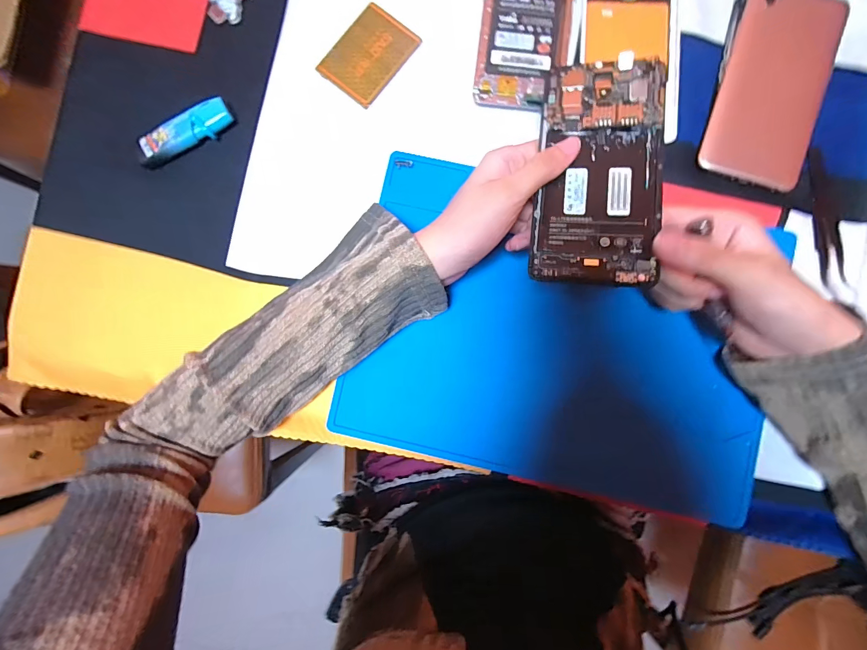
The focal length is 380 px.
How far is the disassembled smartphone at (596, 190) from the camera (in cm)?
23.4
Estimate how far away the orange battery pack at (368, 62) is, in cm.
30.9
